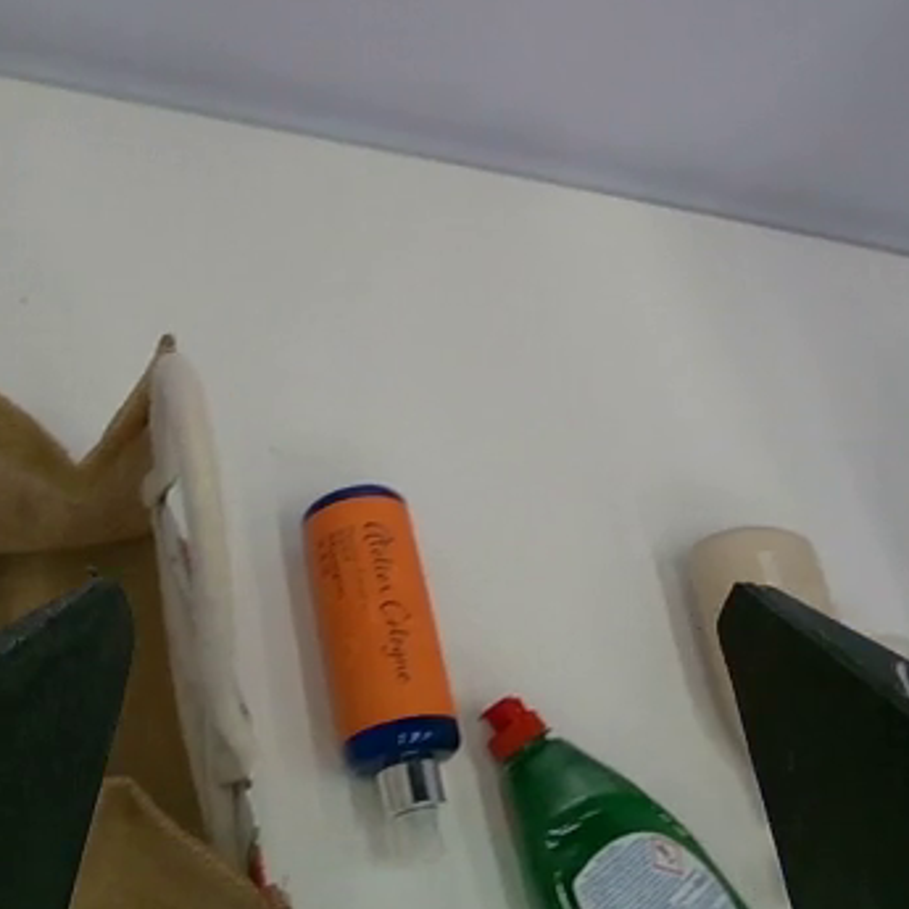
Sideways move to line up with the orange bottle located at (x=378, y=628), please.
3.0 centimeters to the left
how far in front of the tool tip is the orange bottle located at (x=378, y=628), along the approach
17.2 centimeters
